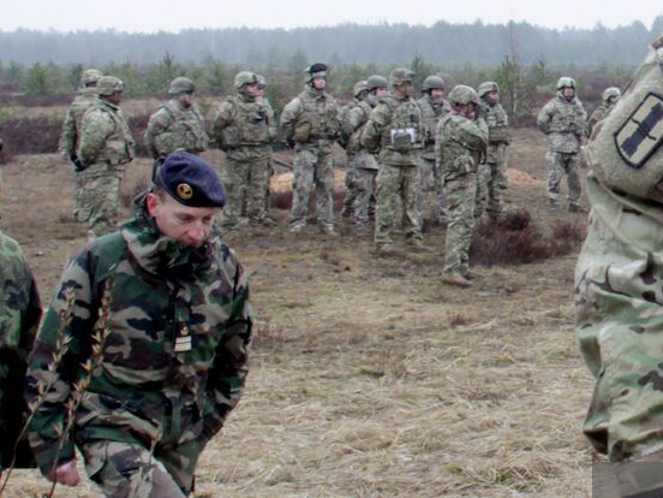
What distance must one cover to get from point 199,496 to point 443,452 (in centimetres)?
141

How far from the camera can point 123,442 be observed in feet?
14.2

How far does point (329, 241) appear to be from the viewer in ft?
53.5

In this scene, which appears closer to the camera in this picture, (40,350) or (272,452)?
(40,350)

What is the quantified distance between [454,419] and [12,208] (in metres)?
12.4

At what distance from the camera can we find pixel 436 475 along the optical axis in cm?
704

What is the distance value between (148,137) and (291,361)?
6.55 m

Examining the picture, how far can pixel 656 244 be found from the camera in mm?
2048

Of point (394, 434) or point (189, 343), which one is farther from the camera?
point (394, 434)

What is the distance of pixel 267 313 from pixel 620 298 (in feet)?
33.4

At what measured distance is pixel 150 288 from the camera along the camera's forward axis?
441cm

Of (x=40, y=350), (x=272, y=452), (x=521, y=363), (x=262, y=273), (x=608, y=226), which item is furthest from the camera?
(x=262, y=273)

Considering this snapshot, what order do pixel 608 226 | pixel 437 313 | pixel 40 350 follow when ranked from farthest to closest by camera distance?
pixel 437 313, pixel 40 350, pixel 608 226

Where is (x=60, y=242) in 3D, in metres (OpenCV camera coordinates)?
(-3.22, -0.10, 16.51)

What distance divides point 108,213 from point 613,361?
42.1ft

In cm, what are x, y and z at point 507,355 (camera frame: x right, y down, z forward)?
(135, 82, 1005)

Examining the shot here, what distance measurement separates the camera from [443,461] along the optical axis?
23.9 feet

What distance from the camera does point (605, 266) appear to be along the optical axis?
2.06m

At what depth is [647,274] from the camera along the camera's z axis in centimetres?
203

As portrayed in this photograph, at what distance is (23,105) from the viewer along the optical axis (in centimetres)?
3914

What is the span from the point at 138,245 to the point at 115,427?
1.89 ft

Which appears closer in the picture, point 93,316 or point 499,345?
point 93,316

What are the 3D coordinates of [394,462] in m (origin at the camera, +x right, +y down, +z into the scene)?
(0.36, 1.18, 7.40)
